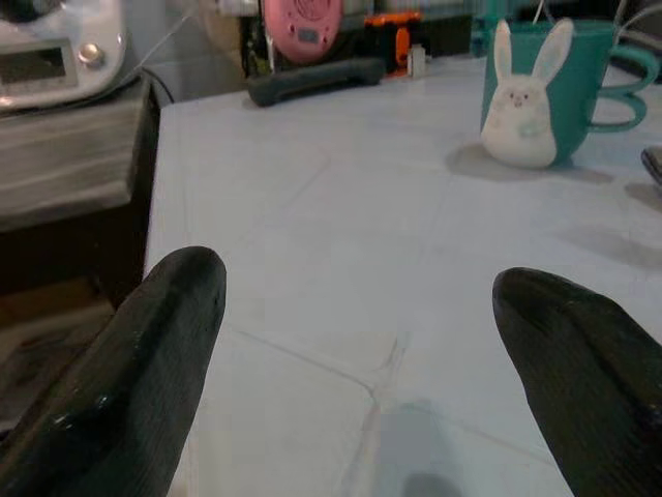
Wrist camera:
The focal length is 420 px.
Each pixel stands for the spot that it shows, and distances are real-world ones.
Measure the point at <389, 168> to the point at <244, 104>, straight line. 33.7 cm.
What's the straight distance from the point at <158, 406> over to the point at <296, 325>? 13.8 cm.
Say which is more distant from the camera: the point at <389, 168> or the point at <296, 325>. The point at <389, 168>.
